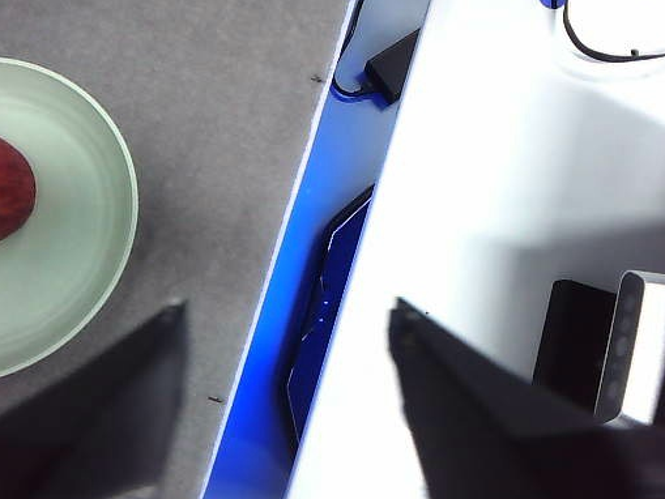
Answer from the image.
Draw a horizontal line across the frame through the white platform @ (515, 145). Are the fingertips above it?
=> No
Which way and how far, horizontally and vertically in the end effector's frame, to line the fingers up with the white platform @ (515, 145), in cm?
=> Right 15.1 cm, then down 3.4 cm
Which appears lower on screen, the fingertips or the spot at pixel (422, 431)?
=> The spot at pixel (422, 431)
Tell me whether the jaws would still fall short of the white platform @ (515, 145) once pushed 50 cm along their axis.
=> No
